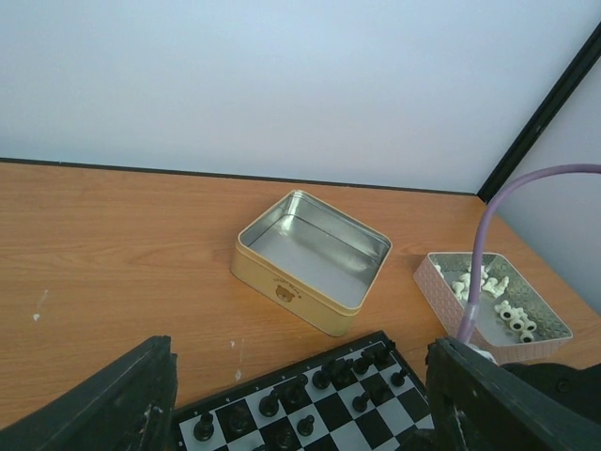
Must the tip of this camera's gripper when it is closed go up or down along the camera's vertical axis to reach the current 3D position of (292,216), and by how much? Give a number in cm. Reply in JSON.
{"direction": "up", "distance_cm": 5.2}

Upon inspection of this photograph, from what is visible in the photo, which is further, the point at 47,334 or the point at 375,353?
the point at 375,353

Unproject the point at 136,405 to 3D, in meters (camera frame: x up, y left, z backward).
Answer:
(-0.036, 0.033, -0.074)

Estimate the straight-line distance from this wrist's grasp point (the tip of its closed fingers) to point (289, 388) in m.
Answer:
0.313

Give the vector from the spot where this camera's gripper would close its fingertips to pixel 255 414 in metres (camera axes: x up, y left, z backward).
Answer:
(-0.146, 0.041, -0.255)

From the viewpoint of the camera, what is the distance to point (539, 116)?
83.2 cm

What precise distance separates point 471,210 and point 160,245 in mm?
690

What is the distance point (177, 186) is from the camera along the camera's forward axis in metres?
0.618

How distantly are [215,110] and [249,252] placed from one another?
29.4cm

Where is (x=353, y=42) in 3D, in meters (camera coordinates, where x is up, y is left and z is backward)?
(0.309, -0.094, -0.615)

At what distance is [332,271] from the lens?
55.9 cm

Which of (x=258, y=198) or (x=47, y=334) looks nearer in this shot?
(x=47, y=334)

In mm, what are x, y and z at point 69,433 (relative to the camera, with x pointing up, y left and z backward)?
(-30, 34, -53)

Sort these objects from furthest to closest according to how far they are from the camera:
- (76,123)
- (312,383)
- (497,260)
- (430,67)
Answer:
(430,67) → (497,260) → (76,123) → (312,383)

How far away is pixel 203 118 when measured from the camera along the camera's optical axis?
63.3 centimetres

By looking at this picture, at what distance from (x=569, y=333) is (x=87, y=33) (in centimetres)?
80.7

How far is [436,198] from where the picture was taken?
0.846 m

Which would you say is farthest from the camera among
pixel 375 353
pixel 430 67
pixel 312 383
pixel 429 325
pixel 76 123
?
pixel 430 67

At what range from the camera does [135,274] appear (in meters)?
0.456

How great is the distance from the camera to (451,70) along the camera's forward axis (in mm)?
704

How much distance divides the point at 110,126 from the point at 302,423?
531mm

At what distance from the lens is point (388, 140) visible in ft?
2.549

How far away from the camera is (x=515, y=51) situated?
28.11 inches

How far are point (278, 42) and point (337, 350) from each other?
470 mm

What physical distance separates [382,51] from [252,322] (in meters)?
0.507

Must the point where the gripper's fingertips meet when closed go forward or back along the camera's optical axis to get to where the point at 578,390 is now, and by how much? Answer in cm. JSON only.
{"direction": "forward", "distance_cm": 5.2}

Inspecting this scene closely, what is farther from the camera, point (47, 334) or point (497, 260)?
point (497, 260)
